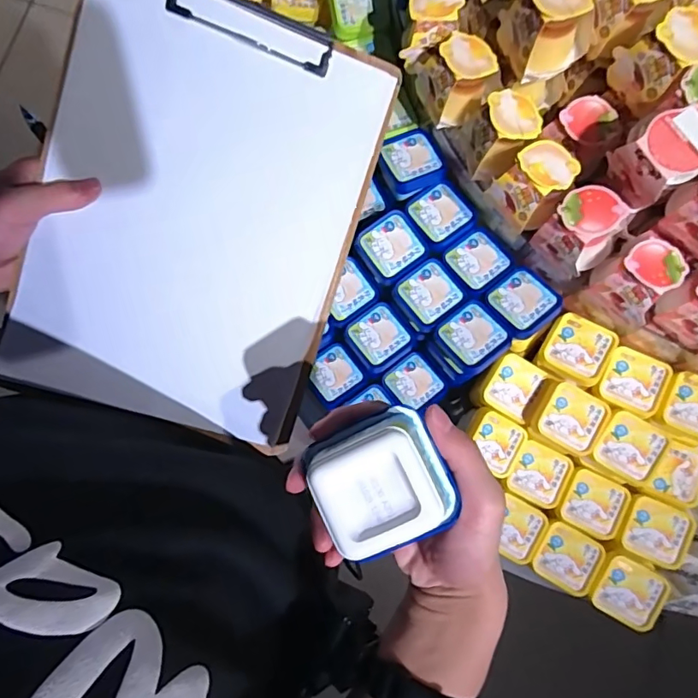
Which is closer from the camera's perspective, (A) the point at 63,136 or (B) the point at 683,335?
(A) the point at 63,136

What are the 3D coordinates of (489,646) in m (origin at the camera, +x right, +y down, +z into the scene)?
(0.084, 0.178, 0.294)

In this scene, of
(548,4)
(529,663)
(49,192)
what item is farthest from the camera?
(529,663)

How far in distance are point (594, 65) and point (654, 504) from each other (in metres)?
0.500

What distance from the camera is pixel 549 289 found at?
61.0 cm

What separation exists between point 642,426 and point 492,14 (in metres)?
0.492

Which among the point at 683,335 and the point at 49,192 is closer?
the point at 49,192

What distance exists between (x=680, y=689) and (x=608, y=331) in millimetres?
1703

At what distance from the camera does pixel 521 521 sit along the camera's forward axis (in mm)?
617

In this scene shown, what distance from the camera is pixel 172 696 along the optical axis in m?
0.198

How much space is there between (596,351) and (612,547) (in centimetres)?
23.9

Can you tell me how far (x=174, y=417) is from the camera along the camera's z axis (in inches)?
15.41

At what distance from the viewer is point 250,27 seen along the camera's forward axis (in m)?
0.373

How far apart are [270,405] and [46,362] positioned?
16.7cm

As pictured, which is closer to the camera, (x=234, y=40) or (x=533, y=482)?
(x=234, y=40)

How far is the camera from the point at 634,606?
58.5 cm

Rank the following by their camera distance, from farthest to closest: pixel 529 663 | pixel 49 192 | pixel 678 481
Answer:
pixel 529 663, pixel 678 481, pixel 49 192

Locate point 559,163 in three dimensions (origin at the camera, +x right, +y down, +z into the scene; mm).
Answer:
(214, -187, 531)

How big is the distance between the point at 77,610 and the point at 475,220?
0.579m

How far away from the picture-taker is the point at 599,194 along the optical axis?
0.514 metres

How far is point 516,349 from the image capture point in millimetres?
644

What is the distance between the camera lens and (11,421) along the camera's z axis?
0.296m

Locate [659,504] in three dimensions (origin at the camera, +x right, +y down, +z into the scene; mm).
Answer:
(371, 187, 603)
